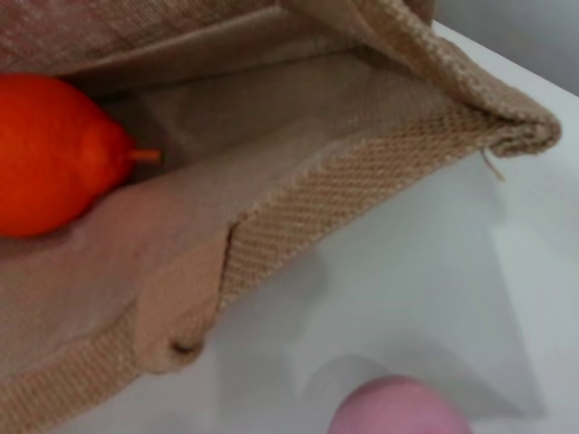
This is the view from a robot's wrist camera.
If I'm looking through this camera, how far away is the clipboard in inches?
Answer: I can't see the clipboard here.
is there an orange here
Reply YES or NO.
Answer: YES
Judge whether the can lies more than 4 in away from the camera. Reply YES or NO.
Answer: I can't answer that: there isn't a can in the photo.
